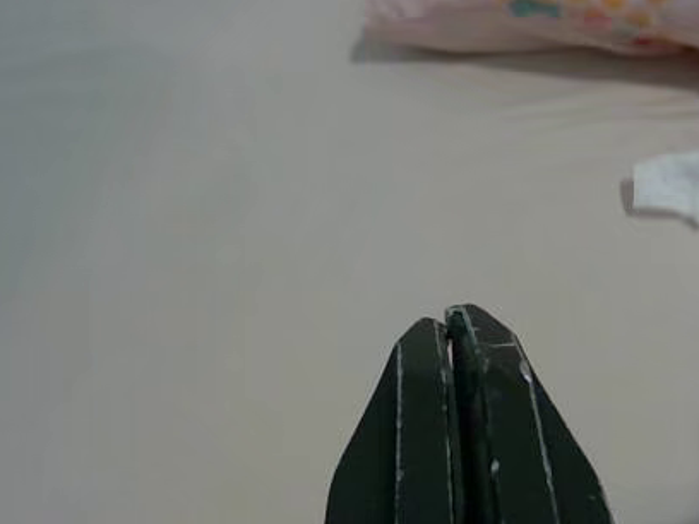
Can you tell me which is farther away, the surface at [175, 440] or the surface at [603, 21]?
surface at [603, 21]
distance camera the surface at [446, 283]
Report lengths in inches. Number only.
16.6
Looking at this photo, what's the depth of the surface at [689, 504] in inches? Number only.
12.6
